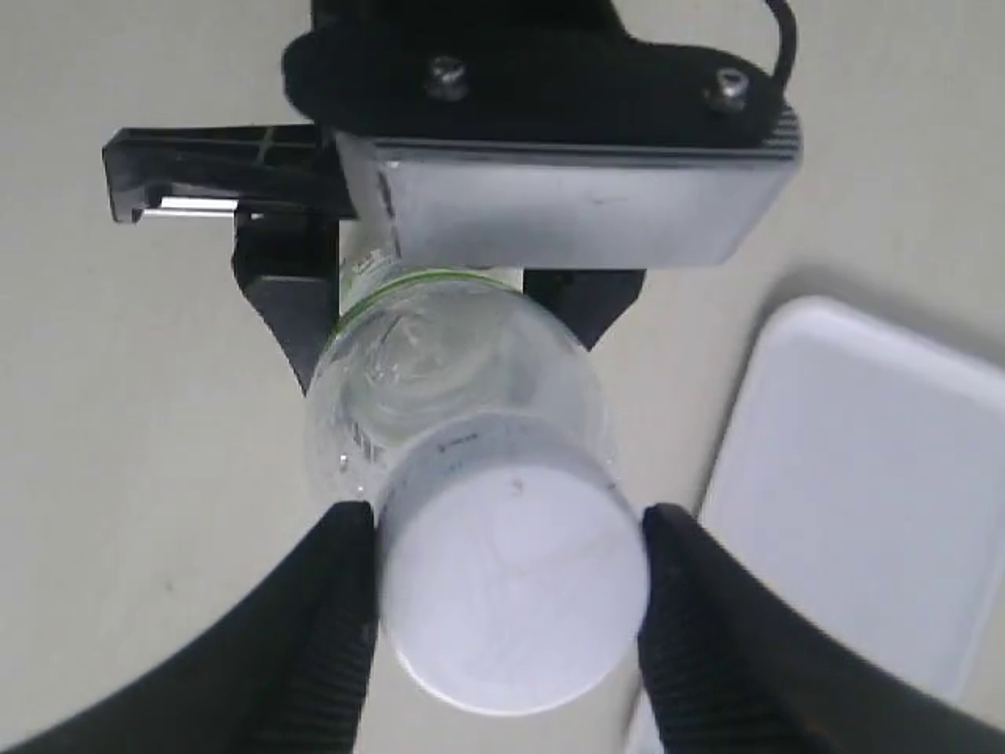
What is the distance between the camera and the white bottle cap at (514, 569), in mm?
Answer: 108mm
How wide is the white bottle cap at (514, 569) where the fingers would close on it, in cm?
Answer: 3.7cm
